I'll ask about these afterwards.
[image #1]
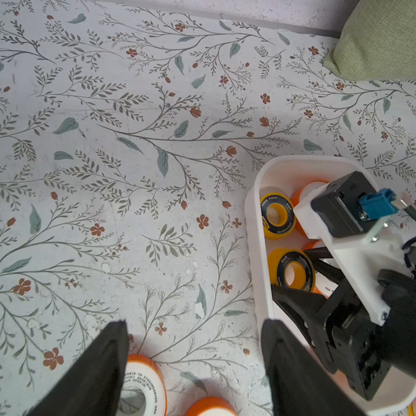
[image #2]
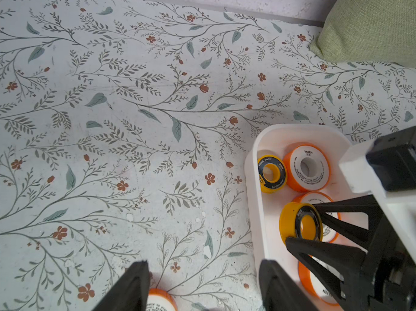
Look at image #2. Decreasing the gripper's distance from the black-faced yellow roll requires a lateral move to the right.
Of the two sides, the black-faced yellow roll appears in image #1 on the right.
